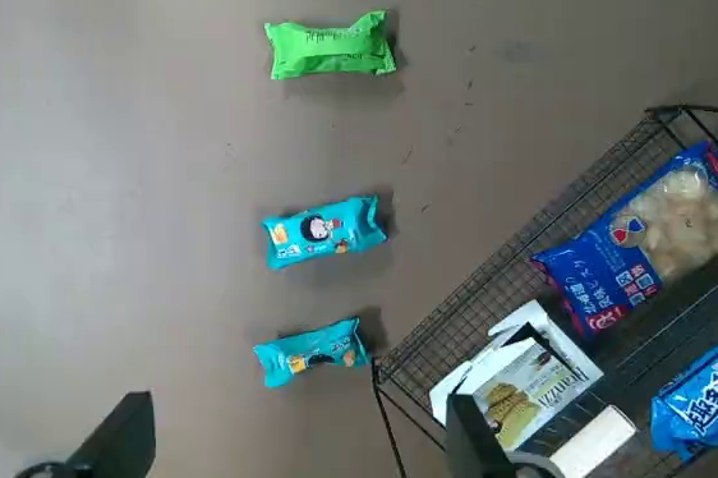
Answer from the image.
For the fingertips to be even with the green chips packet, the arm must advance 334 mm.
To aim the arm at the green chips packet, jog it 7 mm to the right and 185 mm up.
